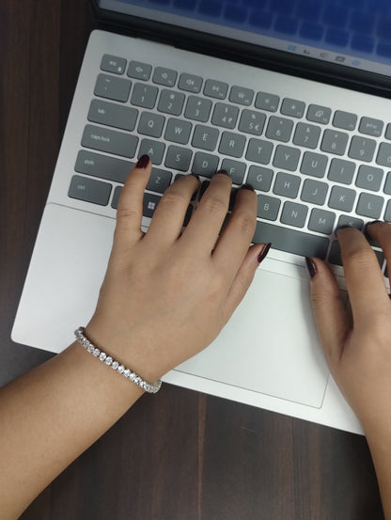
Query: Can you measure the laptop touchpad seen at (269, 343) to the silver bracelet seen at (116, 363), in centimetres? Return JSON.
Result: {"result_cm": 10.8}
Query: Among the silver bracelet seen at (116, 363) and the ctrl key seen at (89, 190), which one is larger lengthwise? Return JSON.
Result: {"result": "silver bracelet"}
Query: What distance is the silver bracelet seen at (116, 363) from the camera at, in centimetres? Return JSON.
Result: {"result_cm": 42.5}
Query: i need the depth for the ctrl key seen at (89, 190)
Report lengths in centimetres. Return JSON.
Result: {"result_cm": 45.7}
